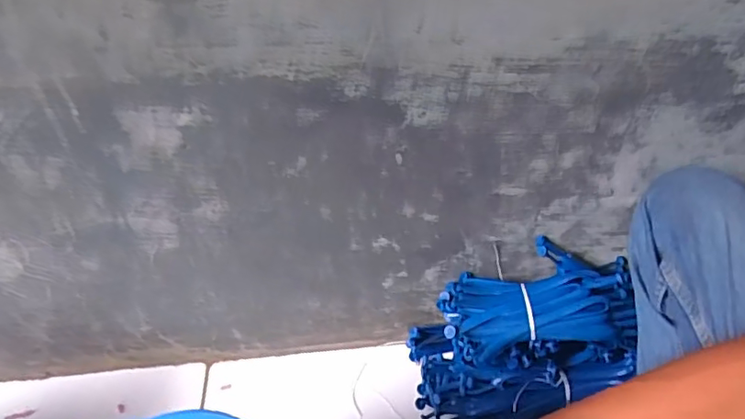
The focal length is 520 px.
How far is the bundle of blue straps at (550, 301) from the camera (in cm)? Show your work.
Edge pixels: (437, 305), (633, 290)
Physical span ≈ 21.3 cm
Span in the image = √((633 − 437)² + (305 − 290)²) = 197 px
Depth = focal length × physical span ÷ span in the image = 520 × 21.3 ÷ 197 = 56.2 cm
